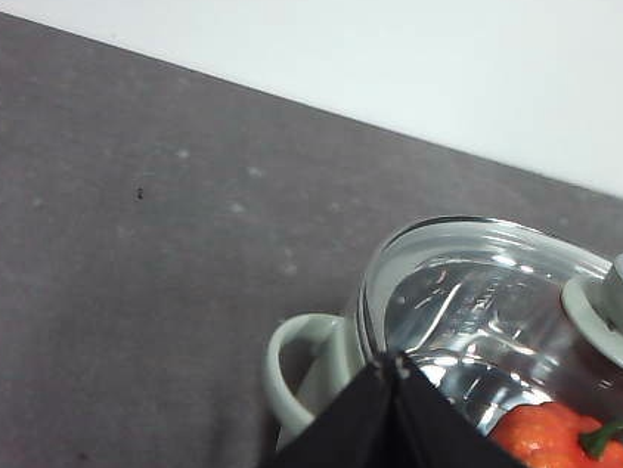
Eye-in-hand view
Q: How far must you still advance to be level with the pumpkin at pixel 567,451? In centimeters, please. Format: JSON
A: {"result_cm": 14.6}
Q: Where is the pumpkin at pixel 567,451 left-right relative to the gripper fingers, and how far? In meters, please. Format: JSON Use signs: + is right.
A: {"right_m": 0.083}
